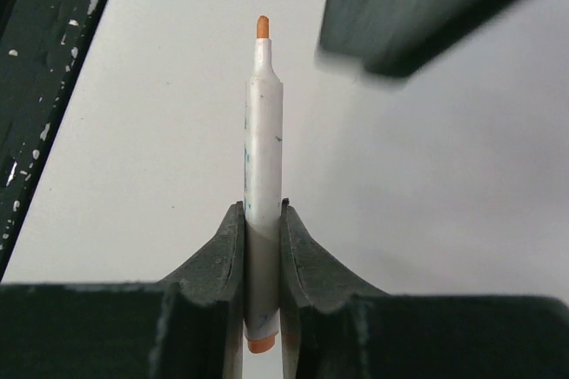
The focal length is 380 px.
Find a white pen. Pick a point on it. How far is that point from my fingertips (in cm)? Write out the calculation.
Where the fingertips would meet: at (264, 213), depth ≈ 14.9 cm
White pen: at (264, 103), depth ≈ 11.8 cm
Ahead = object depth − fingertip depth = 11.8 − 14.9 = -3.1 cm
Right of the fingertips ≈ 0.0 cm
Down from the fingertips ≈ -3.8 cm
Total distance = √(ahead² + right² + down²) = √((-3.1)² + 0.0² + (-3.8)²) = 4.9 cm
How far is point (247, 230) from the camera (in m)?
0.121
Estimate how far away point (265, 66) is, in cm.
11.9
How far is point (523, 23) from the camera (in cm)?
31.7
